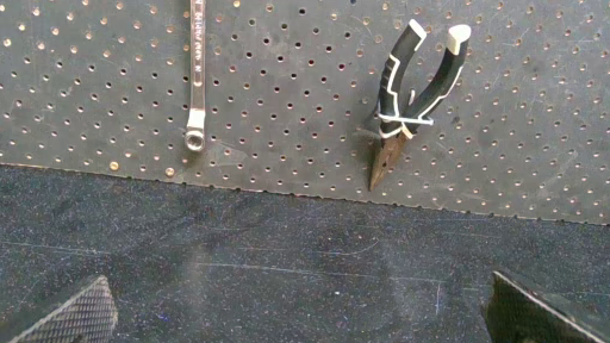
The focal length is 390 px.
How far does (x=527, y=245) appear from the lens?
0.368 meters

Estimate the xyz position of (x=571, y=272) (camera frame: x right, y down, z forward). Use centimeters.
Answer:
(23.2, 8.8, 34.8)

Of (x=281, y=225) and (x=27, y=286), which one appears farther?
(x=281, y=225)

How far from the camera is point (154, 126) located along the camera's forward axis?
0.341 metres

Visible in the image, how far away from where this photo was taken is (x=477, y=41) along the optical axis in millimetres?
317

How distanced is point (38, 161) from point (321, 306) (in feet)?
0.954

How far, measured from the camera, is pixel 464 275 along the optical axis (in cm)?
32.3

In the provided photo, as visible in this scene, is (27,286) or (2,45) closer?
(27,286)

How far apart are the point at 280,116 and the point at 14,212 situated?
234mm

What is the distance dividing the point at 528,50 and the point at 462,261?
0.185m

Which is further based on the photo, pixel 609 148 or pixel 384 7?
pixel 609 148

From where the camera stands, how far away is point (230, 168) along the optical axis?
1.194 feet

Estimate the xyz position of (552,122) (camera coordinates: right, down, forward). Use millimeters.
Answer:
(224, -45, 355)

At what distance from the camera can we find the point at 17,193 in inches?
12.70

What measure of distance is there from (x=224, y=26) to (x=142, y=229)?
0.582 ft

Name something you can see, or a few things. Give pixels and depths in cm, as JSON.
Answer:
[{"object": "wrench", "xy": [194, 48], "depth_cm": 30.4}]

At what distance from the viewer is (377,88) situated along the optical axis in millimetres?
333

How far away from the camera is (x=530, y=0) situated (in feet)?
0.994
